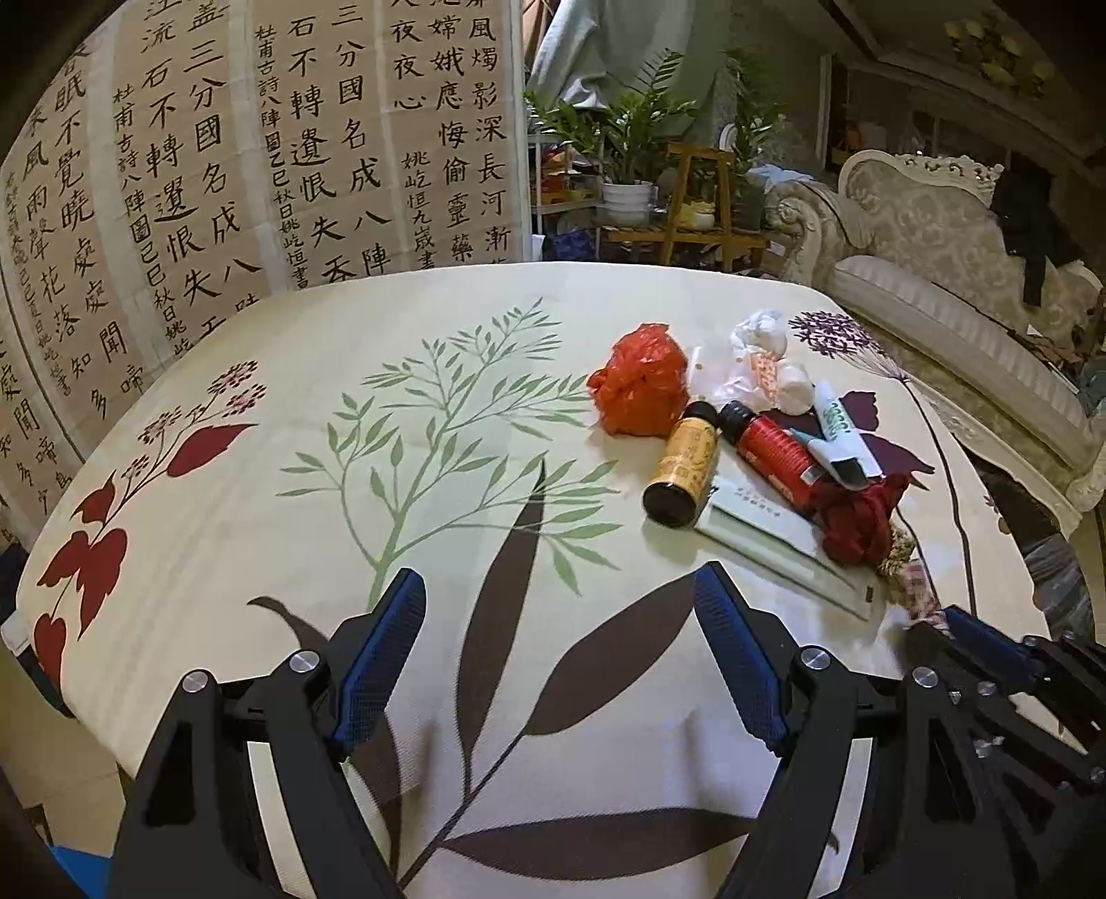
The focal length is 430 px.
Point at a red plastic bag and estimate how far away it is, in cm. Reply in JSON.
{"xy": [639, 395], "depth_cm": 20.2}
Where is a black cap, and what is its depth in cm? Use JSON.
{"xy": [735, 416], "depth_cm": 20.4}
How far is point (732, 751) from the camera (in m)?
0.106
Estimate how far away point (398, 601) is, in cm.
9.7
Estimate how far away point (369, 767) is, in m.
0.103
